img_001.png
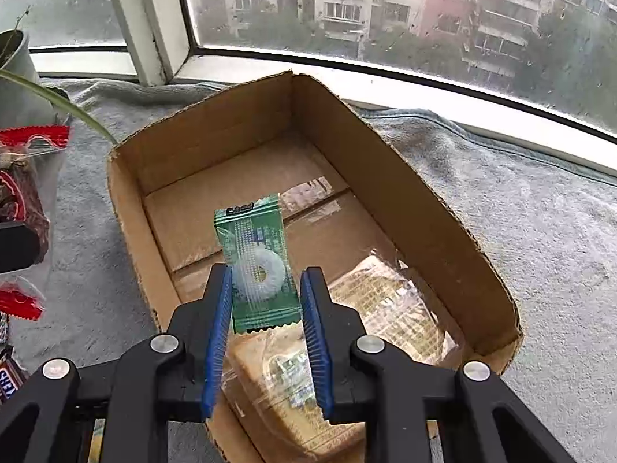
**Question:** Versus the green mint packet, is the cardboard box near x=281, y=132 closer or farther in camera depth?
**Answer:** farther

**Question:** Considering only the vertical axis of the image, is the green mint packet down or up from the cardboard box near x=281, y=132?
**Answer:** down

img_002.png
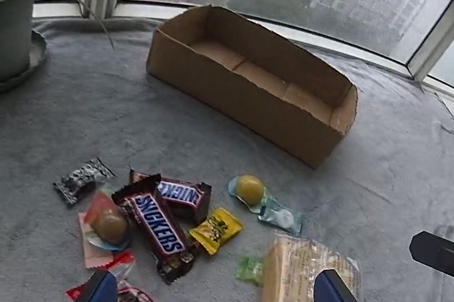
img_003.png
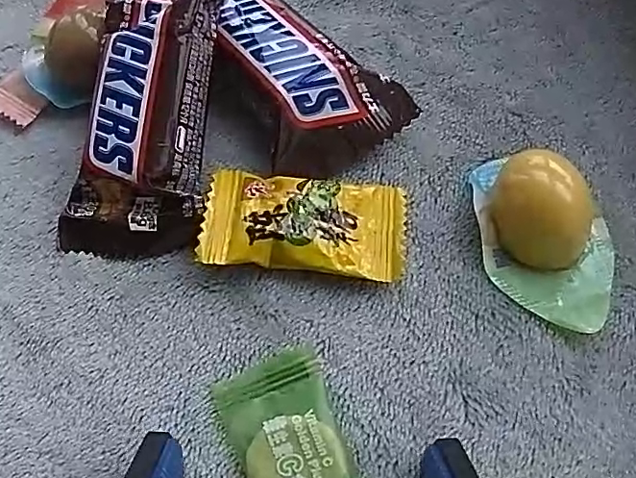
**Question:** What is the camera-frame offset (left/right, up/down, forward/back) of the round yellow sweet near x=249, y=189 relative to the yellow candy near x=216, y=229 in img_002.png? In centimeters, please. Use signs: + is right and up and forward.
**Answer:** (3.1, 3.4, 3.1)

